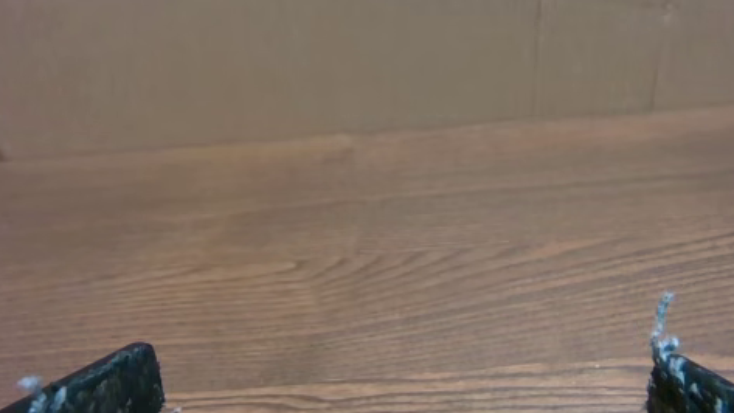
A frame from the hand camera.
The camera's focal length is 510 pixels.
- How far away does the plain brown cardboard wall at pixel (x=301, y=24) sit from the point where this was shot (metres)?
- 0.559 m
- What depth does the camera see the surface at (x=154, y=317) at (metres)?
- 0.375 m
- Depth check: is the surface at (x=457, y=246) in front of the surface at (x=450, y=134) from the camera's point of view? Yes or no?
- Yes
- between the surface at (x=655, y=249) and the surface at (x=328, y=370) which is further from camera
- The surface at (x=655, y=249)
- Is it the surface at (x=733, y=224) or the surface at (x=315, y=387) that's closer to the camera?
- The surface at (x=315, y=387)
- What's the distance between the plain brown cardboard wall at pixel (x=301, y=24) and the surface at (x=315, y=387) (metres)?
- 0.403 m
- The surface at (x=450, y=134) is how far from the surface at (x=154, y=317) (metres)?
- 0.364 m
